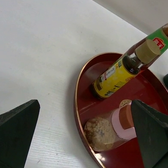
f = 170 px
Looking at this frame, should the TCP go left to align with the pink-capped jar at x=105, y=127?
No.
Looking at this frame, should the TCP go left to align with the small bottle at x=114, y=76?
No.
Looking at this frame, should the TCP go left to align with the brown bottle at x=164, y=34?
No.
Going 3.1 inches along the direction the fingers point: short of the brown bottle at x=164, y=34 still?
Yes.
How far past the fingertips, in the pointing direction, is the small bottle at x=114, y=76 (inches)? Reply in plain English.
Along the gripper's pointing direction, the small bottle at x=114, y=76 lies ahead of the fingertips by 4.4 inches.
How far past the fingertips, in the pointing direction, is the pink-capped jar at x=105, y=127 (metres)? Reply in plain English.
The along-axis distance from the fingertips to the pink-capped jar at x=105, y=127 works out to 0.029 metres.
